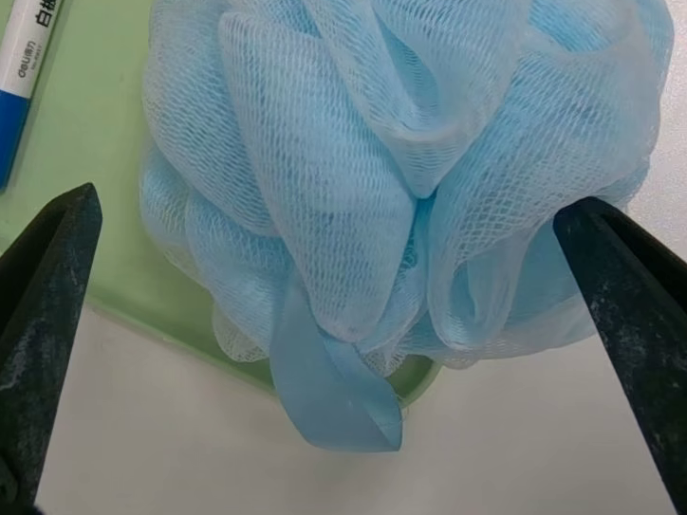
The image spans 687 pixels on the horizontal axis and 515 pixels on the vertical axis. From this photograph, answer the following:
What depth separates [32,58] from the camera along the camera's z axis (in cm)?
21.6

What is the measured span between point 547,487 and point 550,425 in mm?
22

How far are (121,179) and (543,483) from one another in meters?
0.187

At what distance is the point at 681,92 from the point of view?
206 mm

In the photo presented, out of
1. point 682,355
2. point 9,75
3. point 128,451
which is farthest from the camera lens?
point 128,451

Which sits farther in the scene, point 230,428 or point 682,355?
point 230,428

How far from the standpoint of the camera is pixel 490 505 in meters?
0.223

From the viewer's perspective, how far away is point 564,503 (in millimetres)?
220

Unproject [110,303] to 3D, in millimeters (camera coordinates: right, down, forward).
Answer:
(-91, 18, 231)

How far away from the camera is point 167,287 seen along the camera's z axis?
22.8 cm

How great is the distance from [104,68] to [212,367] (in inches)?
4.79

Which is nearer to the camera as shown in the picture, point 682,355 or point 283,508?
point 682,355

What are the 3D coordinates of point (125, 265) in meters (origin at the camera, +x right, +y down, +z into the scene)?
(-0.084, 0.003, 0.229)

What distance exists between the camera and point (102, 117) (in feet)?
0.740

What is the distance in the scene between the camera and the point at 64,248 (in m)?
0.096

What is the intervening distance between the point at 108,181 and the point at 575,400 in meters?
0.185

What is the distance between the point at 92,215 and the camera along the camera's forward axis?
0.112 metres
